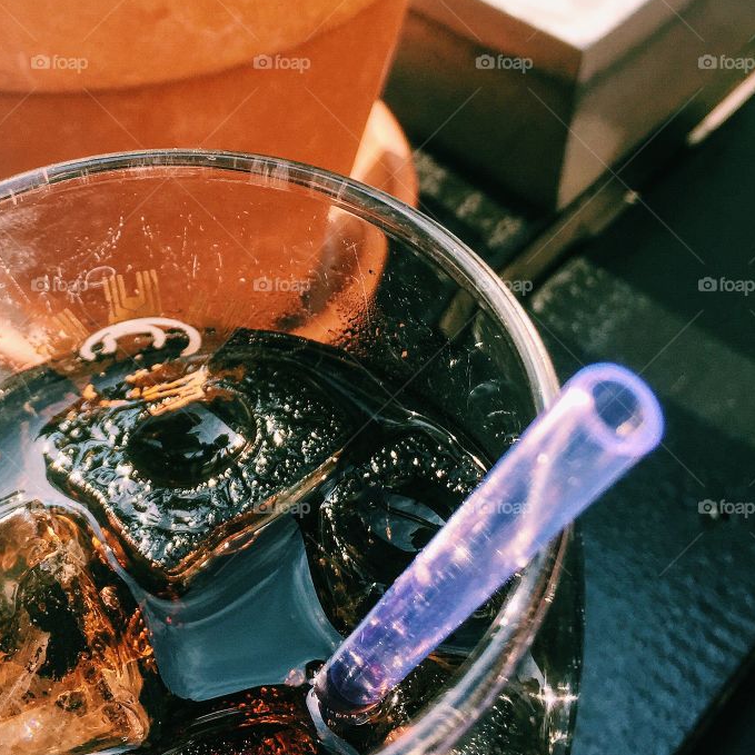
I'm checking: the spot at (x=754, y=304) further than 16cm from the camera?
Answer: Yes.
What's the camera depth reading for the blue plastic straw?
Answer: 16.7cm.
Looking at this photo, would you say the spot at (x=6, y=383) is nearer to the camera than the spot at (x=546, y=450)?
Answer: No.
